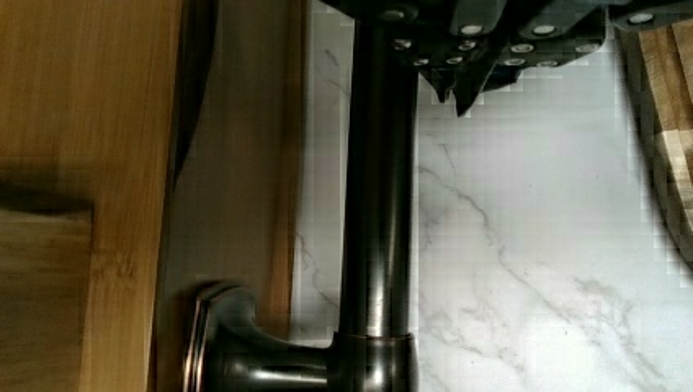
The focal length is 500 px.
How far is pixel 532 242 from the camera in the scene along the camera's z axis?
222mm

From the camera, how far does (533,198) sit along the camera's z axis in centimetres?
22.5

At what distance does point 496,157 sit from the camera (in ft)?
0.756

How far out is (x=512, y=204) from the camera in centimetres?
22.6

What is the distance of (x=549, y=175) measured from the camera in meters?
0.226

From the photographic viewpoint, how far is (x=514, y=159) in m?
0.229

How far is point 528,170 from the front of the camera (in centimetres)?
22.8

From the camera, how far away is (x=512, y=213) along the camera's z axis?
8.88 inches

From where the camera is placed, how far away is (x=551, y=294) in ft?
0.713
